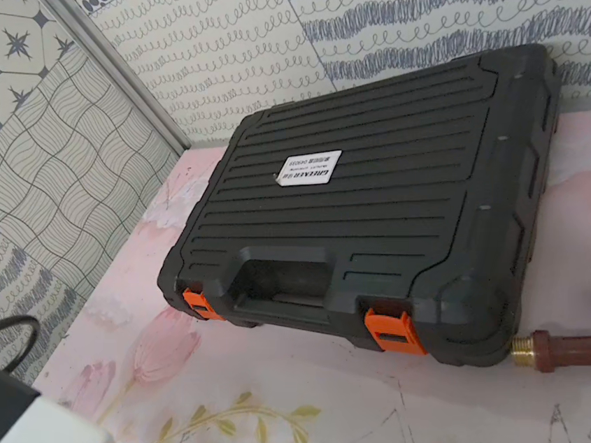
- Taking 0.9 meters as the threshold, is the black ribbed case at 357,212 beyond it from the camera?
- No
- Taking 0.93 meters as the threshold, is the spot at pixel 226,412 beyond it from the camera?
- No
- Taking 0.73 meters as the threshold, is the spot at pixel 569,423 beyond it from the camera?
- No
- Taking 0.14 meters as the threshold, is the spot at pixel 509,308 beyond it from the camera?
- Yes
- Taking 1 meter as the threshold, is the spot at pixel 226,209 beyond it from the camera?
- No
